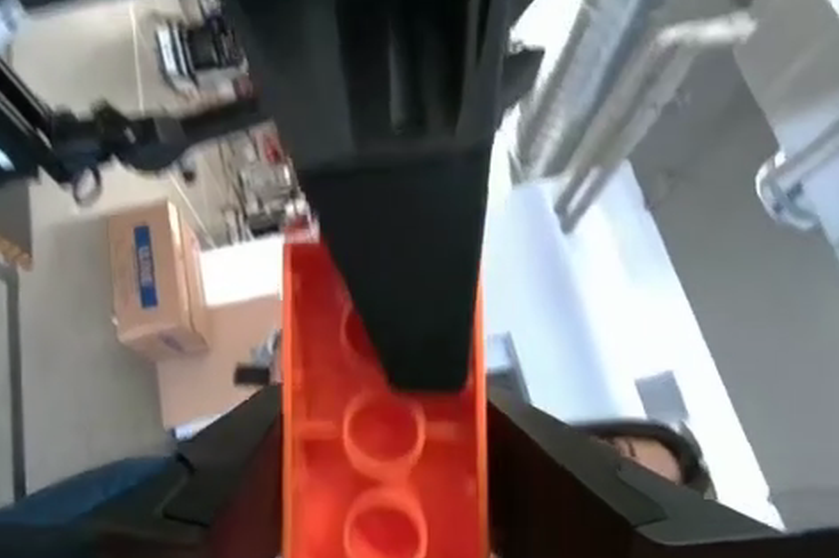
Q1. Work out how far left or right the orange block is from the claw. Measure in centimetres.
A1. left 0.3 cm

